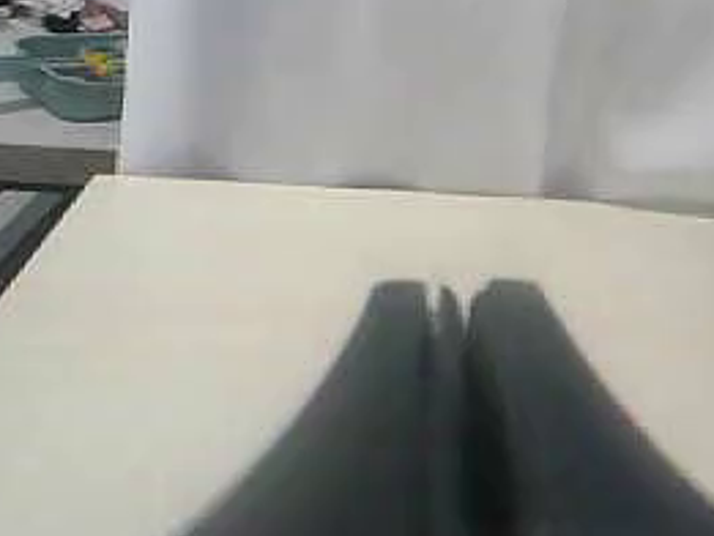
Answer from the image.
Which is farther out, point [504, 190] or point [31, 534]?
Point [504, 190]
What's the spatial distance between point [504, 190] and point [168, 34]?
18.5 centimeters
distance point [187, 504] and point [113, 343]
11.1 centimeters
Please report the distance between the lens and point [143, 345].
57.2 centimeters
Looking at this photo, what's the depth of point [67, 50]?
85.7 centimeters
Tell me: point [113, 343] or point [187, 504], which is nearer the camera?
Point [187, 504]
